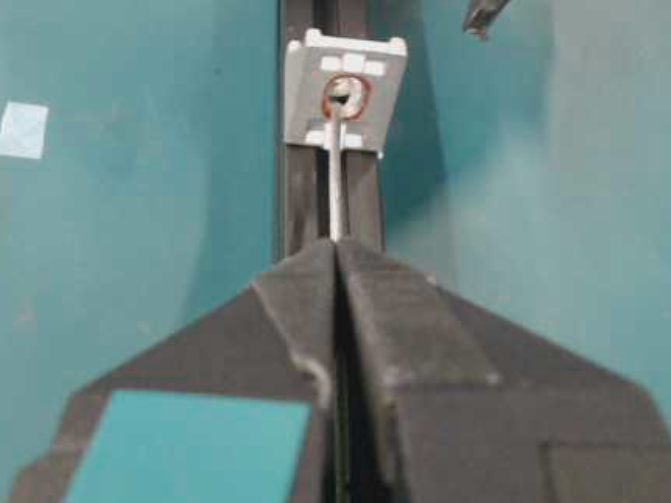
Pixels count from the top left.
Input: Compute the norm of the vector from the surface at 427,179 to the bracket @ 346,91. I need it in mm.
Output: 69
Input: Does the surface at 229,254 fall at a range of less than 540 millimetres from the camera? Return a boolean.
Output: true
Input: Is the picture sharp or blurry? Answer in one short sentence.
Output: The picture is rather soft and blurry overall.
Input: how far away is the surface at 229,254 from the surface at 69,246
I need it in mm.
Output: 36
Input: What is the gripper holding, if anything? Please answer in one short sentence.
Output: It is holding a thin, light-coloured rod between its jaws.
Input: In this picture, how far from the camera is the bracket @ 346,91 (mm)?
Output: 194
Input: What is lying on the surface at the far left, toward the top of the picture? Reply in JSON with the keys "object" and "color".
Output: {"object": "small square patch, like a piece of paper or tape", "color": "white"}
